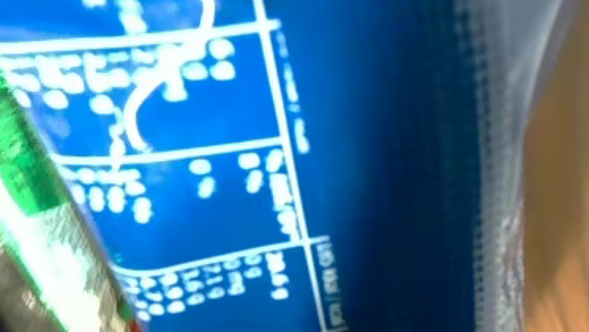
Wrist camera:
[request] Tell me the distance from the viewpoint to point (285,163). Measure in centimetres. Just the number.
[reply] 5.1
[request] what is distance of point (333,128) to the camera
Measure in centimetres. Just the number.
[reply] 5.0
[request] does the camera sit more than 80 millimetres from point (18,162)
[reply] yes
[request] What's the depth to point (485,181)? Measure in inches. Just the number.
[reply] 2.1
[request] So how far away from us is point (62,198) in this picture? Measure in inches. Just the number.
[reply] 5.1
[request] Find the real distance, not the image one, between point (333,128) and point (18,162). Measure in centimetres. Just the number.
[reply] 9.9
